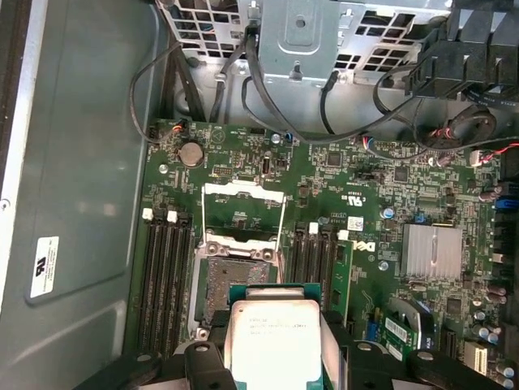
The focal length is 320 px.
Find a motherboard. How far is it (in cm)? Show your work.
Position in the image: (246, 205)
Edge pixels: (136, 235), (492, 267)
Size in pixels = √((492 − 136)² + (267 − 235)²) = 357 px
Real size ≈ 30.1 cm
Distance from the camera = focal length × real size ÷ size in pixels = 320 × 30.1 ÷ 357 = 27.0 cm
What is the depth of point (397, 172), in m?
0.274
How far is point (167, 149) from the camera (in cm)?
28.1
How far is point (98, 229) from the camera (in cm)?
21.8
